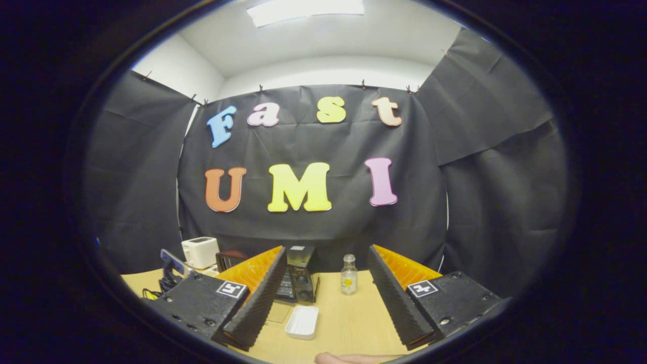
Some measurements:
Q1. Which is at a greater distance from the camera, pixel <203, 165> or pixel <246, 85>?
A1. pixel <246, 85>

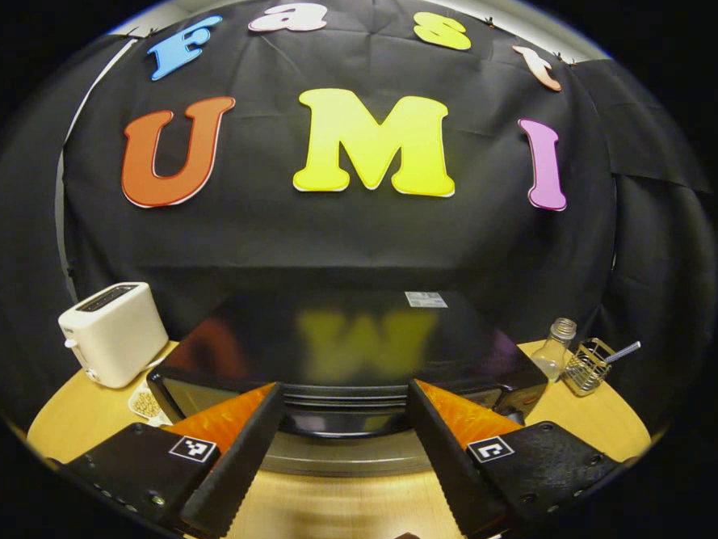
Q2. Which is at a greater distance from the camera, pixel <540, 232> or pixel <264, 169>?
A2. pixel <540, 232>

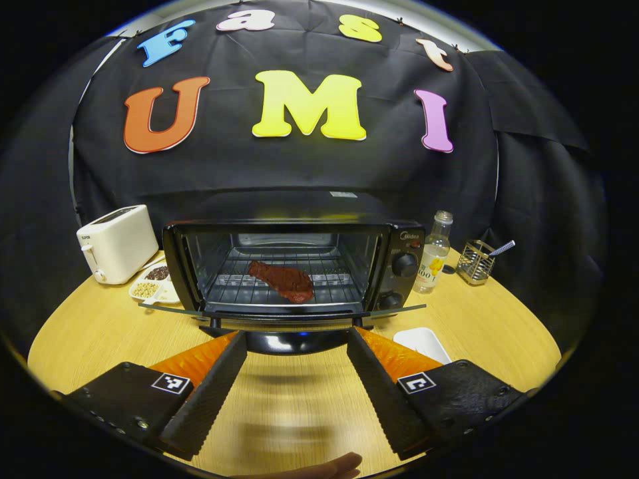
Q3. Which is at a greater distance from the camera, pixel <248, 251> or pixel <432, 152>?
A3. pixel <432, 152>

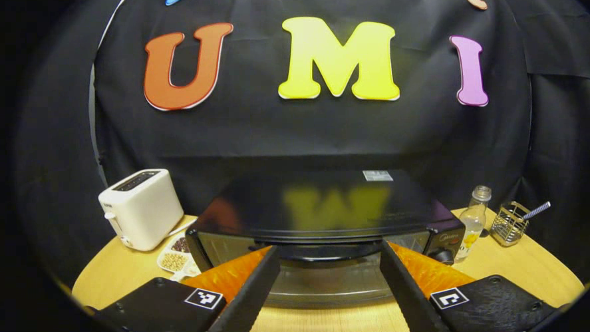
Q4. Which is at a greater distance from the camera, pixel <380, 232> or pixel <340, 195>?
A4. pixel <340, 195>

